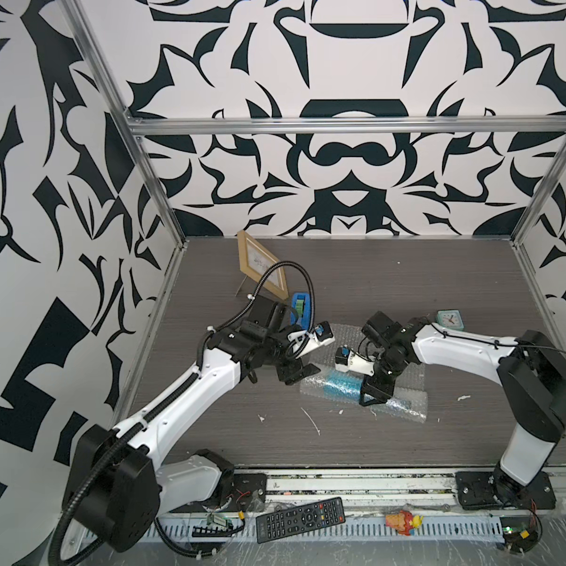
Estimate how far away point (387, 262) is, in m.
1.167
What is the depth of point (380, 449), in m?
0.812
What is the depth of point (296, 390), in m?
0.887
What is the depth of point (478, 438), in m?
0.829
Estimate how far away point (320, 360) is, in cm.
93.8
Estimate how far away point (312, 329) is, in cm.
68.2
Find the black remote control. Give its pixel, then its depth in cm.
(312, 515), 71.7 cm
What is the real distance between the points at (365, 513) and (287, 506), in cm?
16.1
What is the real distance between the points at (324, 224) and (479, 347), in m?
0.776
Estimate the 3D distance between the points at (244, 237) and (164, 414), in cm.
60.9
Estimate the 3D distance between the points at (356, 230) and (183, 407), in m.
0.891
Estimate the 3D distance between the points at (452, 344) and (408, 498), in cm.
39.0
